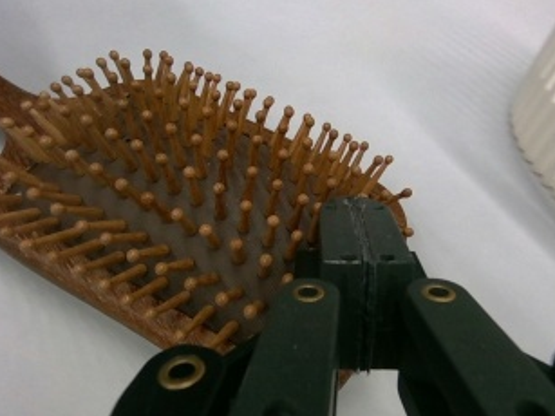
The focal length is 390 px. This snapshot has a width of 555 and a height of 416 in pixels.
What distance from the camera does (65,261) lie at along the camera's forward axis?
9.7 cm

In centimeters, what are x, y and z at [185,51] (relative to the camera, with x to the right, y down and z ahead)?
(-4.5, -7.7, 19.8)

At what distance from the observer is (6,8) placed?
20.6 cm

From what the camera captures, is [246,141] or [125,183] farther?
[246,141]

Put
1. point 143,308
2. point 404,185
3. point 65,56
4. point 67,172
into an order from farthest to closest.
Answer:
point 65,56 → point 404,185 → point 67,172 → point 143,308

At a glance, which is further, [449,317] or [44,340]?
[44,340]

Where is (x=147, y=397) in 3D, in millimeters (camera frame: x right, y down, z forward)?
(-17, 25, 53)

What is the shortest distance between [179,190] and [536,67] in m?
0.166

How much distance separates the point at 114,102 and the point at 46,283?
0.059m

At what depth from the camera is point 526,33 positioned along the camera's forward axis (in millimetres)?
241

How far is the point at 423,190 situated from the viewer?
6.21 inches

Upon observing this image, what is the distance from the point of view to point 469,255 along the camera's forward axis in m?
0.141

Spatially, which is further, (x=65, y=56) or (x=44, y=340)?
(x=65, y=56)

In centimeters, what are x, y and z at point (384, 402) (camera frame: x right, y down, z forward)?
(3.1, 5.7, 11.1)

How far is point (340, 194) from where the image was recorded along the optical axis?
126 millimetres

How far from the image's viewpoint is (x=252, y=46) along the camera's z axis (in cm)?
20.6

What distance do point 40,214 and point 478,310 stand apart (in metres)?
0.104

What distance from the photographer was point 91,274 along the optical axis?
0.311 feet

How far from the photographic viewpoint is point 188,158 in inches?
4.92

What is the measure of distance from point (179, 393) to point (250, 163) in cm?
7.6

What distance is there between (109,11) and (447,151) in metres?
0.186

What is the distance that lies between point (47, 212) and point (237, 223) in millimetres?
49

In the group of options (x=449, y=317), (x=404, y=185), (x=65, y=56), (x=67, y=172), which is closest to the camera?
(x=449, y=317)
